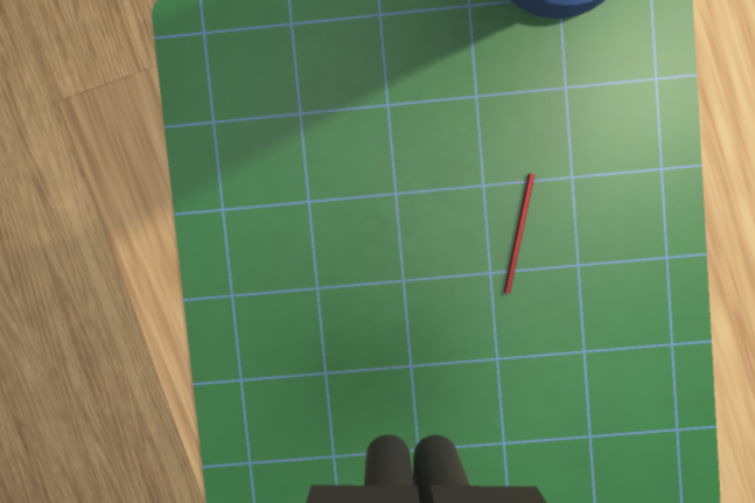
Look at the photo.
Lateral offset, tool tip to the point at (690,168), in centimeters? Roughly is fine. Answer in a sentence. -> To line the gripper up with the point at (690,168), it needs to move 19 centimeters to the right.
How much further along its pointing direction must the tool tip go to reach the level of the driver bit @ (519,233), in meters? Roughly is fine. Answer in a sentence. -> Along the gripper's pointing direction, the driver bit @ (519,233) lies ahead of the fingertips by 0.15 meters.
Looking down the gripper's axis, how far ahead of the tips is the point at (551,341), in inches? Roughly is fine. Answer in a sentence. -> Along the gripper's pointing direction, the point at (551,341) lies ahead of the fingertips by 6 inches.
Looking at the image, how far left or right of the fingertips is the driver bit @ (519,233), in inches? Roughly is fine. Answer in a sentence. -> To be in line with the driver bit @ (519,233), the fingertips should slide 3 inches to the right.
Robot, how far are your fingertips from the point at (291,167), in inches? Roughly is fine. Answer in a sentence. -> The distance separating the point at (291,167) from the fingertips is 8 inches.
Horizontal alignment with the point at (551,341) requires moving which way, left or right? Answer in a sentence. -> Compared with the jaws, the point at (551,341) is off to the right.
